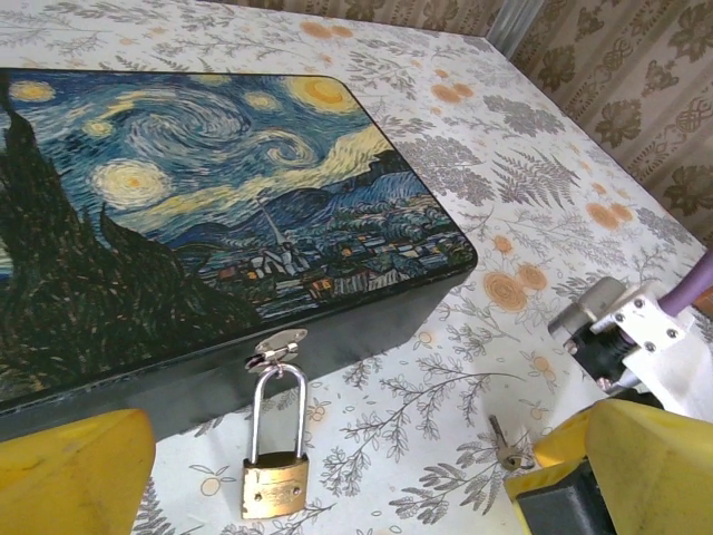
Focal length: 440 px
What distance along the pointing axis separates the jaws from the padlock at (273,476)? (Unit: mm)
Something like 64 mm.
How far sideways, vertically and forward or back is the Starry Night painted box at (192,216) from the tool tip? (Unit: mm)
76 mm left, 9 mm up and 112 mm forward, gripper frame.
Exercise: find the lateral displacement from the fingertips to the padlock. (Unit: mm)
Approximately 41 mm left.
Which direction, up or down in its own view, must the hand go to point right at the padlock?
Shift down.
